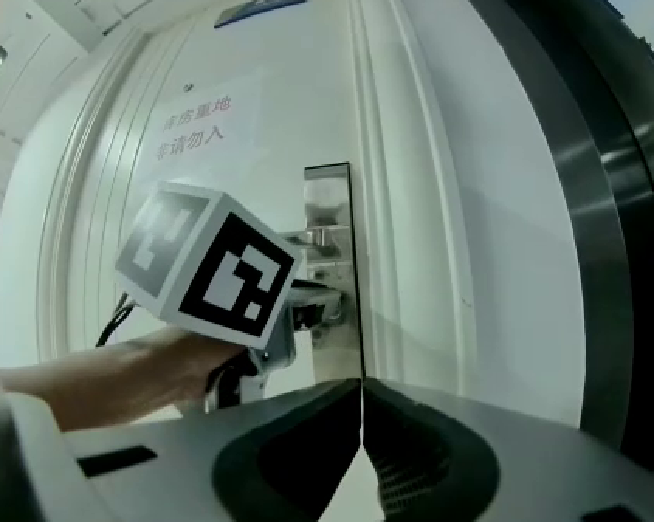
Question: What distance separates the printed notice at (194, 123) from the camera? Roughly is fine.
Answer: 423 millimetres

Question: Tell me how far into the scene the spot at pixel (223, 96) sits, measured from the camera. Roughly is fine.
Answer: 419 millimetres

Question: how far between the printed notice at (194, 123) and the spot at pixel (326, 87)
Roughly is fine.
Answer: 275 millimetres

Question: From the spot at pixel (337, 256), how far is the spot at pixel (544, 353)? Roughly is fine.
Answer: 309 millimetres

